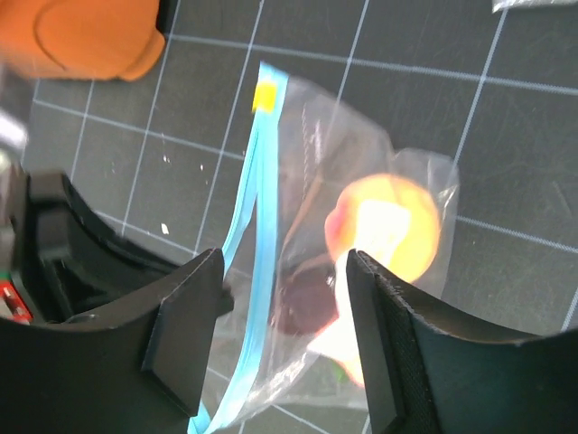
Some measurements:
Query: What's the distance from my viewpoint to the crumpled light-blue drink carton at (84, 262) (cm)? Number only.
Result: not in this picture
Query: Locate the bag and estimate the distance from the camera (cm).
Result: (361, 154), 30.2 cm
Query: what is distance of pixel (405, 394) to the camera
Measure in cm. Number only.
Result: 7.8
